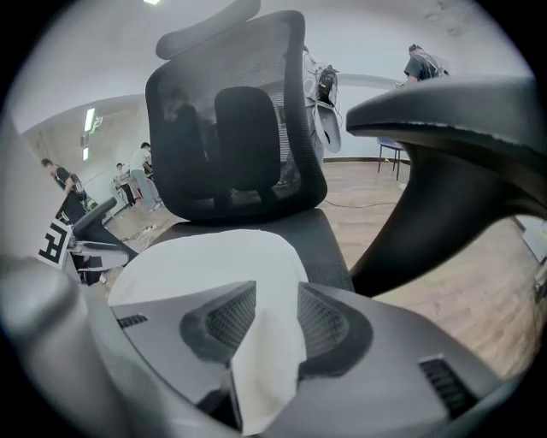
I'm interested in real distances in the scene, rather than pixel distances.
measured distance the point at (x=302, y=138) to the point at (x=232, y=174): 17 centimetres
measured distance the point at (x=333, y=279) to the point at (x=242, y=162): 27 centimetres
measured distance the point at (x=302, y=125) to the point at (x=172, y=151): 33 centimetres
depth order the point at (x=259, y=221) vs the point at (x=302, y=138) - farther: the point at (x=259, y=221)
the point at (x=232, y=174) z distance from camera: 28 centimetres
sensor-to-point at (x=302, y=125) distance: 21 centimetres
